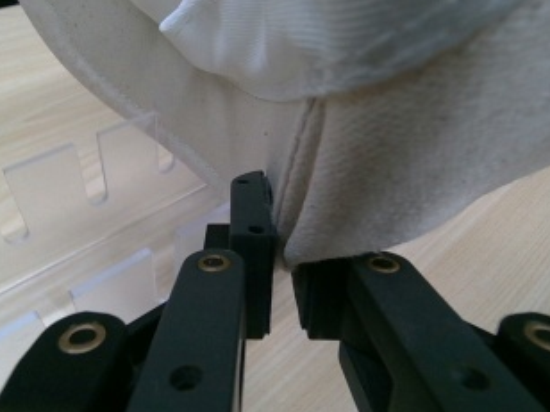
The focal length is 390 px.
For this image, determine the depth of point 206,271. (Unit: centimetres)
7.4
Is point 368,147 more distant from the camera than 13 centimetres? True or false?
false
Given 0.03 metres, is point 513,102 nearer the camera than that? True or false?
false
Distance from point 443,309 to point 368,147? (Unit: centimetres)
3.0
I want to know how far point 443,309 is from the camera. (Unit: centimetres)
6.6
